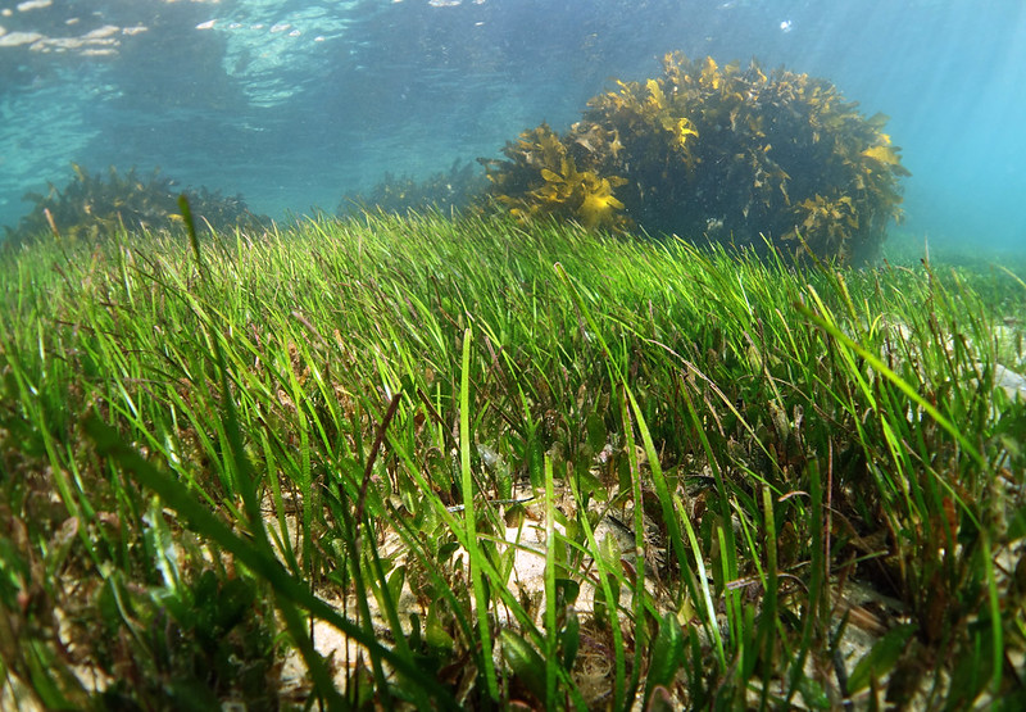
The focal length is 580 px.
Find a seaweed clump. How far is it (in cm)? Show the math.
Location: (716, 164)
Endpoints: (481, 161), (908, 172)
Apparent size = √((908 - 481)² + (172 - 161)²) = 427 px
Physical size ≈ 140.0 cm
Distance from the camera = focal length · physical size / apparent size = 580 · 140.0 / 427 = 190.2 cm
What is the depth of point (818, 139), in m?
1.934
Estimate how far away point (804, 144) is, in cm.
196.4
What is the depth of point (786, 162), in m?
1.978
